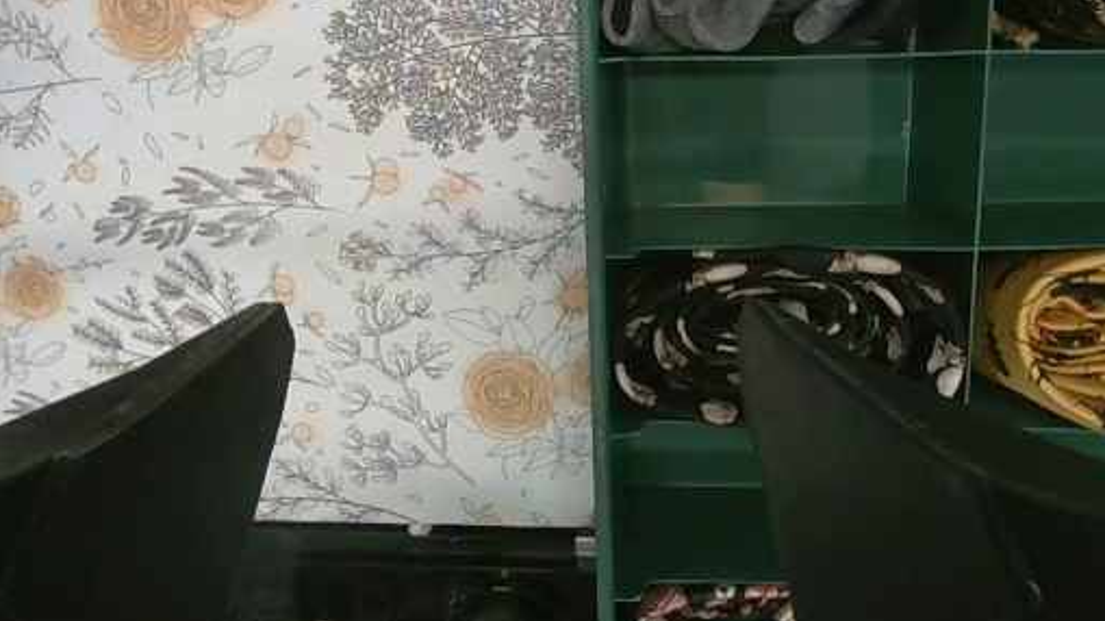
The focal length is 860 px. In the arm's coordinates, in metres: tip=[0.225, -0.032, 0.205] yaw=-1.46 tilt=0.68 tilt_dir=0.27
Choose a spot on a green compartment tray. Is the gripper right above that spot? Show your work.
Green compartment tray: pixel (964, 148)
Going straight down, the gripper lands at: (580, 162)
Error right in the image ≈ 0.123 m
Error up in the image ≈ 0.015 m
Image right, in the arm's axes = (cos(yaw), sin(yaw)) = (cos(-1.46), sin(-1.46)) = (0.111, -0.994)
Image up, in the arm's axes = (-sin(yaw), cos(yaw)) = (0.994, 0.111)
Move = error right × image right + error up × image up = 0.123 × (0.111, -0.994) + 0.015 × (0.994, 0.111) = (0.029, -0.121) m
Target = tip + move = (0.225, -0.032) + (0.029, -0.121) = (0.254, -0.153) m
Length of the move = √(0.029² + (-0.121)²) = 0.124 m
Lined up (within 0.02 m)? 0.124 ≥ 0.02, so no
